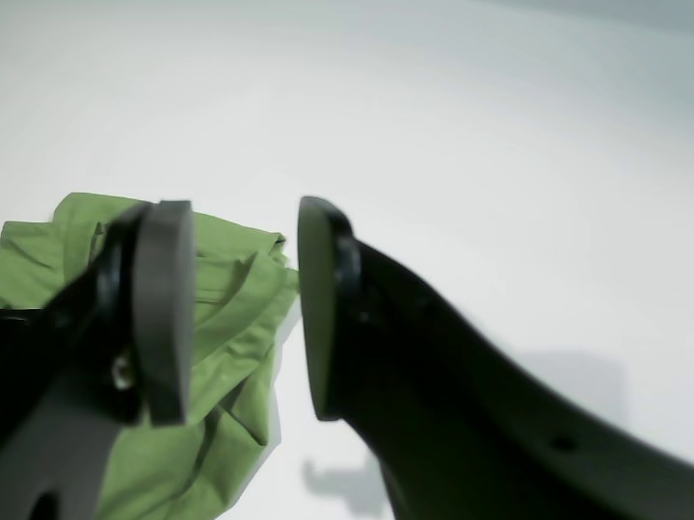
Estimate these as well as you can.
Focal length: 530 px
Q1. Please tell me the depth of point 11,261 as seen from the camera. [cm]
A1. 31.9 cm

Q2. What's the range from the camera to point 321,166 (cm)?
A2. 34.5 cm

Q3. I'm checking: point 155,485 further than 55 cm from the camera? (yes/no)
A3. no

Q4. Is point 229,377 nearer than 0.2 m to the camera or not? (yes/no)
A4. no

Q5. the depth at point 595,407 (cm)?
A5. 27.8 cm

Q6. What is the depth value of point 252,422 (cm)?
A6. 27.7 cm

